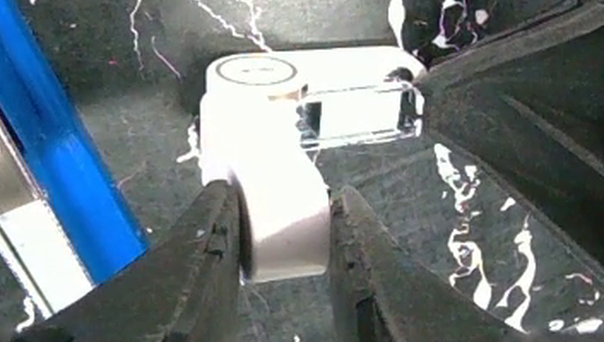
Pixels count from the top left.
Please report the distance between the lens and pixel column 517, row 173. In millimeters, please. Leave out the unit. 187
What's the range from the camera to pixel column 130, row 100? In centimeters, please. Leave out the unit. 19.8
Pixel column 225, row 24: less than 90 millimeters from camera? No.
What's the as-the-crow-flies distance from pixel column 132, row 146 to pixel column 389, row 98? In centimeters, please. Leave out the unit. 7.2
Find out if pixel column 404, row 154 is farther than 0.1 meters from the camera Yes.
